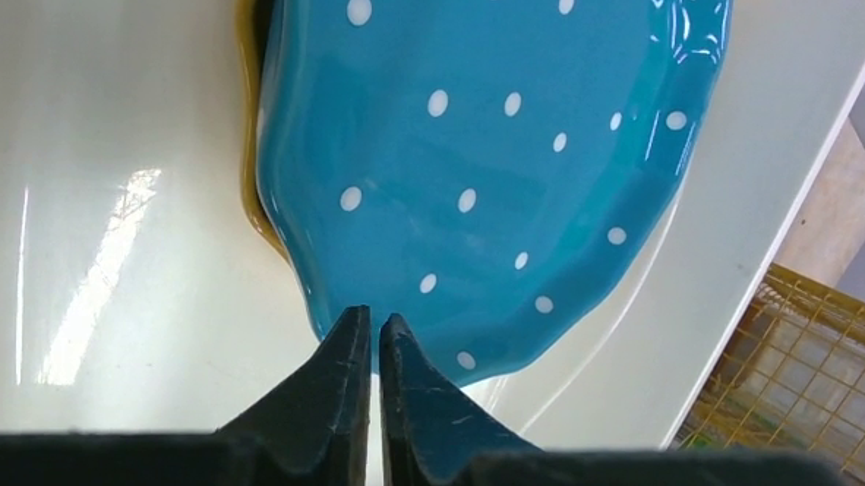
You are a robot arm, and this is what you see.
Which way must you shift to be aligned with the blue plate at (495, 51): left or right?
Right, I think.
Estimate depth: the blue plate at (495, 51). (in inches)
It's roughly 7.3 in from the lens.
